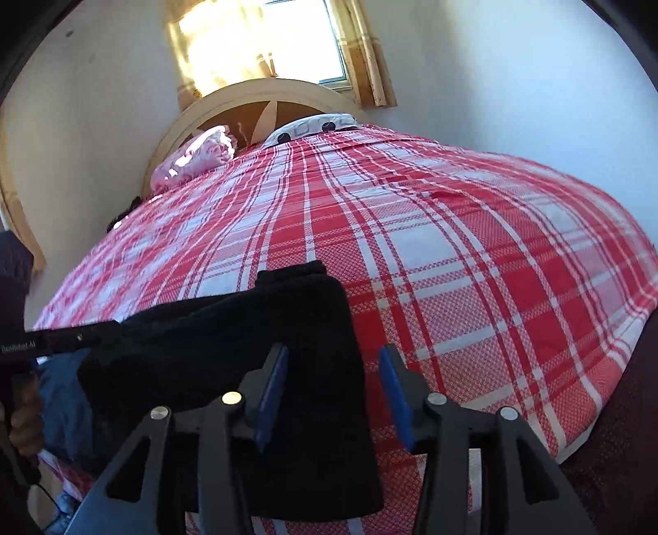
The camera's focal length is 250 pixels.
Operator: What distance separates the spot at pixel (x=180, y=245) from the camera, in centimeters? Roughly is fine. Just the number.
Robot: 36
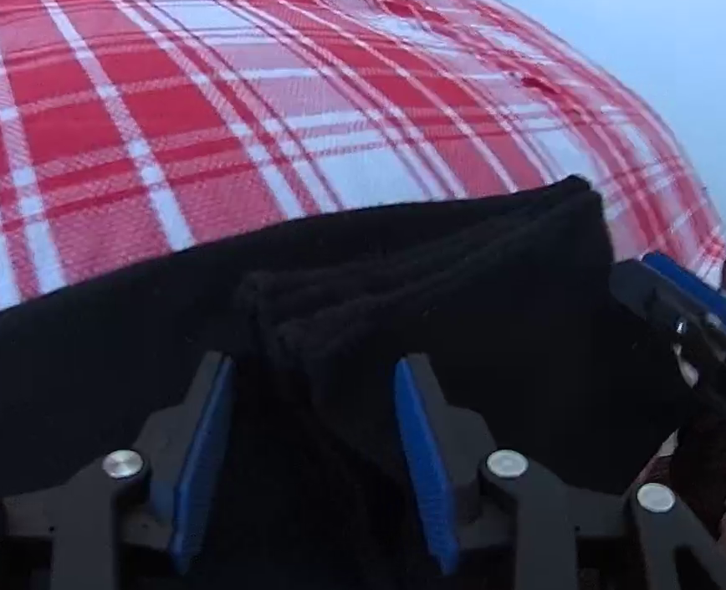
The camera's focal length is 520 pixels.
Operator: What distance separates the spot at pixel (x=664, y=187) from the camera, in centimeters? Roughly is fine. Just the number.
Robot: 39
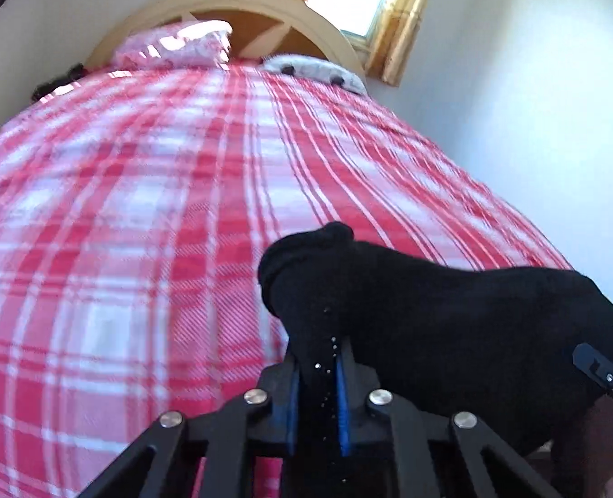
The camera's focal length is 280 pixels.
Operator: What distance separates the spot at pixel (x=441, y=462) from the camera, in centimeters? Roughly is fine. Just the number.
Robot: 6
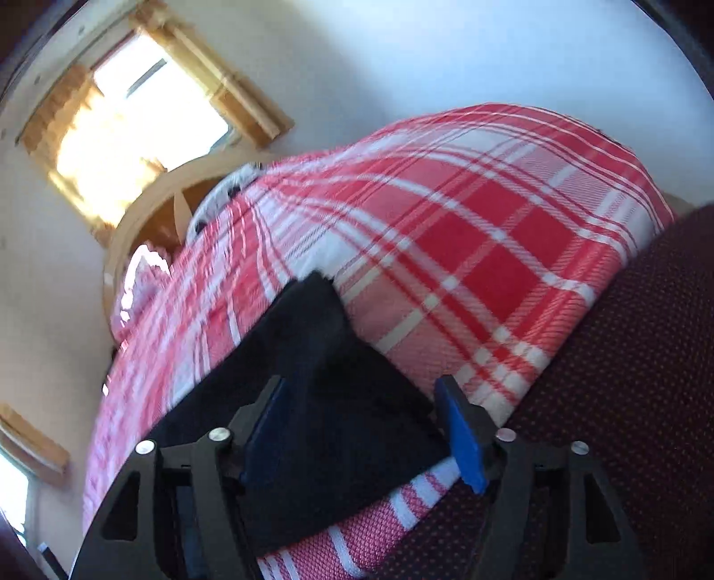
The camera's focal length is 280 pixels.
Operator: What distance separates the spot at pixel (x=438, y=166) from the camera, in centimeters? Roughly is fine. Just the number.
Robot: 18
